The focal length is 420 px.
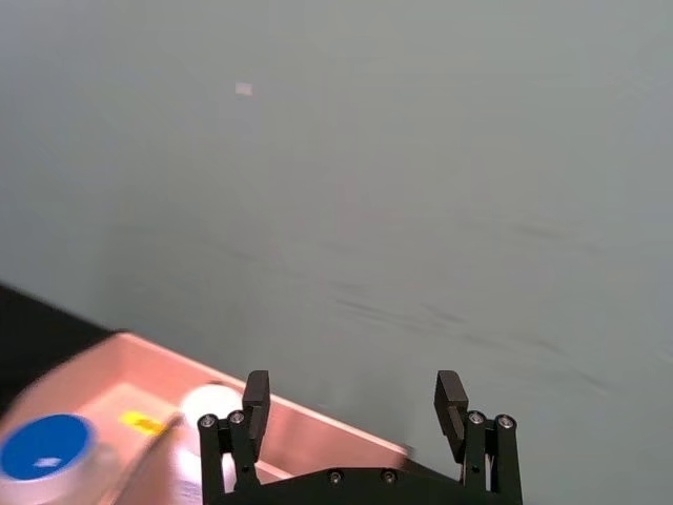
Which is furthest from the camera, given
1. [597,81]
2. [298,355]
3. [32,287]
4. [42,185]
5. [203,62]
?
[32,287]

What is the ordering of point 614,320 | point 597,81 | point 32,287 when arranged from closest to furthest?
point 597,81 → point 614,320 → point 32,287

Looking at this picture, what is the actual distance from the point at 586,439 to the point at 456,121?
33.3cm

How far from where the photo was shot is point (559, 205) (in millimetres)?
353

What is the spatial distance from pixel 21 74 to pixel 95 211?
193 millimetres

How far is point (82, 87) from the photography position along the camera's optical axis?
1.631 ft

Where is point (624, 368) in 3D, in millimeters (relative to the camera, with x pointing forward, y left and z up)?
(373, -264, -106)

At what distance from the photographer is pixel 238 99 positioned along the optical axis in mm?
429

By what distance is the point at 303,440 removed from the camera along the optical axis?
0.33m

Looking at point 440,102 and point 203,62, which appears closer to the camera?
point 440,102

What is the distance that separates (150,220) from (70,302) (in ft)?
0.76

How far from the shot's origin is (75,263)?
0.59 metres

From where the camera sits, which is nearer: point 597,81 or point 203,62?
point 597,81

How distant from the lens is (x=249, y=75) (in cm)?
41.7

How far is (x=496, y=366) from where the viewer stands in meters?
0.41

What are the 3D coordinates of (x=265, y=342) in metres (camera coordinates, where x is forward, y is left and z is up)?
(0.511, 0.084, -0.111)

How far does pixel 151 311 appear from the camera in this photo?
566 millimetres

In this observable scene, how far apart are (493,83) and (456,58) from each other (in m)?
0.04

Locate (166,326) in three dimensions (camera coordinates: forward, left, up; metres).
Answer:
(0.564, 0.228, -0.101)

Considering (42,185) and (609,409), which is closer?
(609,409)

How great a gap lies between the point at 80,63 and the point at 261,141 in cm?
25.5

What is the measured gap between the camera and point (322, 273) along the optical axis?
0.46 m

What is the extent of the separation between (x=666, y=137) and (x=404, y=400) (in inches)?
13.51
